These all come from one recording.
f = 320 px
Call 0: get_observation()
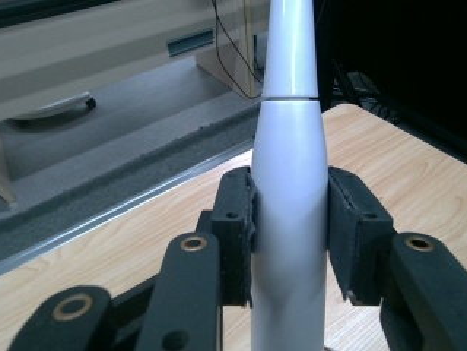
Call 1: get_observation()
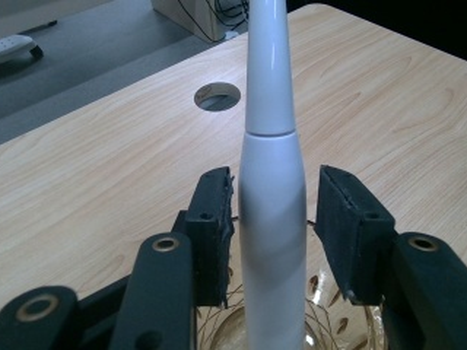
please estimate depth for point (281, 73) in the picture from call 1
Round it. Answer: roughly 0.09 m
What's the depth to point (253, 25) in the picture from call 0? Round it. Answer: roughly 1.47 m
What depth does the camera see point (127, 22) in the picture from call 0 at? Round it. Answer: roughly 1.19 m
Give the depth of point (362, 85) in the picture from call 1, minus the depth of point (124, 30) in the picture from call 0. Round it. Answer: -0.88 m
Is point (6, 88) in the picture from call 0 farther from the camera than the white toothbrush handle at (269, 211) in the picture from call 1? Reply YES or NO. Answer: YES
